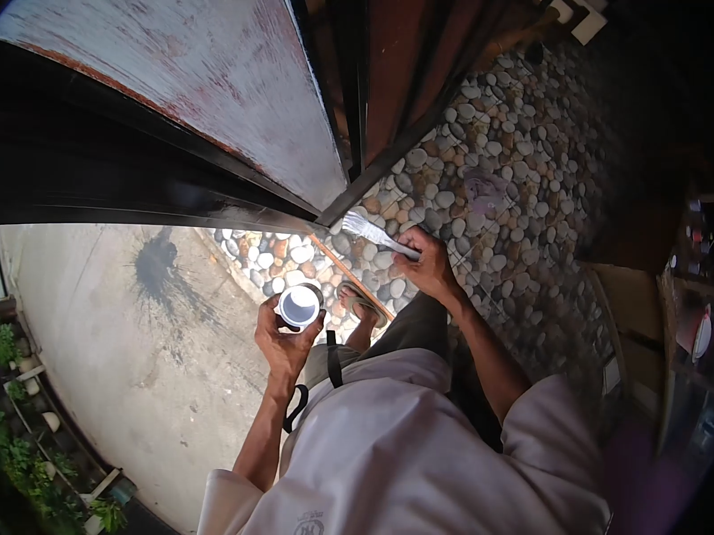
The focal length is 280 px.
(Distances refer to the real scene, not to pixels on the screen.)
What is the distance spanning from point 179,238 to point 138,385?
1235 millimetres

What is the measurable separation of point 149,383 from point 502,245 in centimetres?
242.0

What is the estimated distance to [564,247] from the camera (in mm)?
1171

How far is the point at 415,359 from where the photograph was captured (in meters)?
0.490

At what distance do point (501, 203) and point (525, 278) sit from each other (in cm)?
38.8

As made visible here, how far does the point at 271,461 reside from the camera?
12.99 inches

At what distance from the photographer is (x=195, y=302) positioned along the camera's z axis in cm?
139.9

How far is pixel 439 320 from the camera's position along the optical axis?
56.7 cm

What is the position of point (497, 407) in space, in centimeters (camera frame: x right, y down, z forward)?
(22.7, 21.8, 35.2)

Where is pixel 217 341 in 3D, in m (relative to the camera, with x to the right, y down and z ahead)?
(-0.802, 0.428, 1.406)

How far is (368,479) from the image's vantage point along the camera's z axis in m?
0.220

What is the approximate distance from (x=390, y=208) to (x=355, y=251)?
0.816ft

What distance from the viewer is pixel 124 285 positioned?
55.22 inches

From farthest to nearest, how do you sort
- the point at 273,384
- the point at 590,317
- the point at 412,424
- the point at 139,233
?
the point at 139,233
the point at 590,317
the point at 273,384
the point at 412,424

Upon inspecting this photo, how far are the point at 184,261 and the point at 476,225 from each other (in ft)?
5.198

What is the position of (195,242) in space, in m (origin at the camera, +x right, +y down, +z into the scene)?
(-0.922, -0.147, 1.376)

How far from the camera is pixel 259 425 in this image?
0.342m

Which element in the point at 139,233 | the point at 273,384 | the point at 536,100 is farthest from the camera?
the point at 139,233

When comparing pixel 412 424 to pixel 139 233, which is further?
pixel 139 233

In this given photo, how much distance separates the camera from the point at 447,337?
22.04 inches

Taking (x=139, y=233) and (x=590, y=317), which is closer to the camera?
(x=590, y=317)

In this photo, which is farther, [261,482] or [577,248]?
[577,248]

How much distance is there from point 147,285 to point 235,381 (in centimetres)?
84.8
